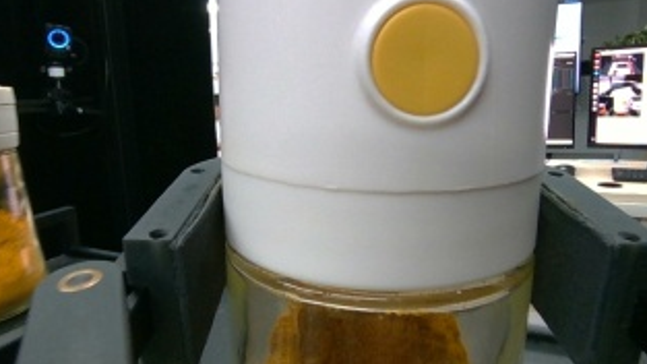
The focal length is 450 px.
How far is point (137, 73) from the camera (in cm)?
132.9
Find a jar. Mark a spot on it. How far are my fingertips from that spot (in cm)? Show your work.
Where the fingertips would meet: at (364, 183), depth ≈ 11.2 cm
Jar: at (387, 116), depth ≈ 6.4 cm
Forward = object depth - fingertip depth = 6.4 - 11.2 = -4.8 cm
Right of the fingertips ≈ 0.0 cm
Down from the fingertips ≈ -1.2 cm
Distance = sqrt(forward^2 + right^2 + down^2) = sqrt((-4.8)^2 + 0.0^2 + (-1.2)^2) = 4.9 cm
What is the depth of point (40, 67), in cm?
120.6
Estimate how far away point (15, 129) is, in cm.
24.3
